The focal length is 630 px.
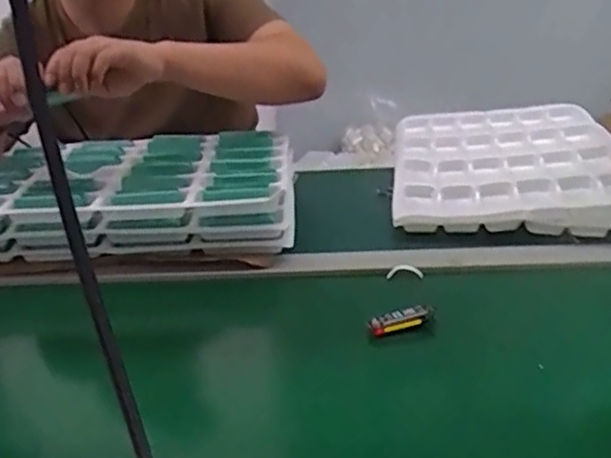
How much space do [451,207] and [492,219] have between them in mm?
82

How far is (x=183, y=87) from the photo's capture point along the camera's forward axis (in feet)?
3.055

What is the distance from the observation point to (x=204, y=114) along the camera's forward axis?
3.461ft

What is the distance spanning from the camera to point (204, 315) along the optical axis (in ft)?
2.641

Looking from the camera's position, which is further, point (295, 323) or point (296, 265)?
point (295, 323)

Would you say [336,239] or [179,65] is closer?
[179,65]

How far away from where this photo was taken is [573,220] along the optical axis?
767mm

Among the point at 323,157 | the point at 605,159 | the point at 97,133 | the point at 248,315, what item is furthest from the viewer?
the point at 323,157

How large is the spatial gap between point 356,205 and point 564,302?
36.6 centimetres

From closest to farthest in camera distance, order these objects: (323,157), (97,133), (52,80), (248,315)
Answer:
(52,80), (248,315), (97,133), (323,157)

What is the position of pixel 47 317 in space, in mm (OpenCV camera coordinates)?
(-299, 103, 724)

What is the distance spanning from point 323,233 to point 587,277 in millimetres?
431

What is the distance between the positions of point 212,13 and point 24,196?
1.454ft

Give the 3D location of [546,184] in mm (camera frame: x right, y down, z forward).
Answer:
(312, -58, 836)

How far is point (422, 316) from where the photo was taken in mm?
628

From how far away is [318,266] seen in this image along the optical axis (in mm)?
744

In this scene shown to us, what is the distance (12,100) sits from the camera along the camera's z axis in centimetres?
75.8

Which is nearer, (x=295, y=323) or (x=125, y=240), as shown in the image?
(x=125, y=240)

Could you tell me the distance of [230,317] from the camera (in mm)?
821

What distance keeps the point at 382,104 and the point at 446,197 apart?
1.373 m

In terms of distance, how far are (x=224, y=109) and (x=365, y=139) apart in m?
1.204

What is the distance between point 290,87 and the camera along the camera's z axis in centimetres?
110.1

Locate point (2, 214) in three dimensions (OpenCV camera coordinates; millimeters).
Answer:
(-350, -16, 719)
